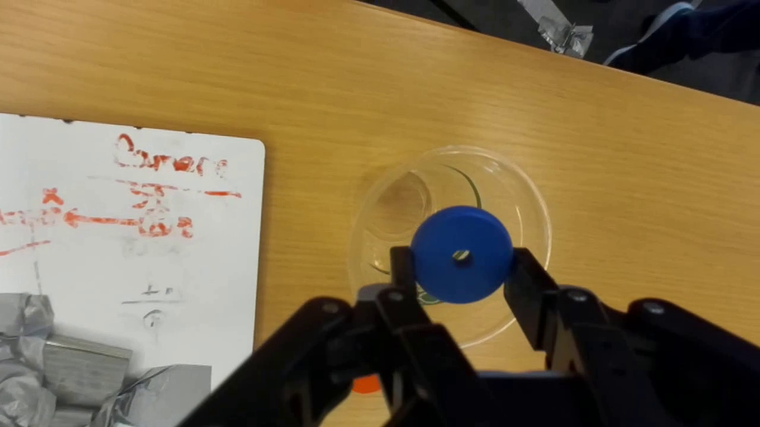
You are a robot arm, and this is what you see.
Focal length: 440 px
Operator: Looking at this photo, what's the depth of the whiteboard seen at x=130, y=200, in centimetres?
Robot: 25.6 cm
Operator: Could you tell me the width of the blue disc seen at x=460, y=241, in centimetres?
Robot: 3.5 cm
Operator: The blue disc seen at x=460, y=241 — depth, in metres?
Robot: 0.154 m
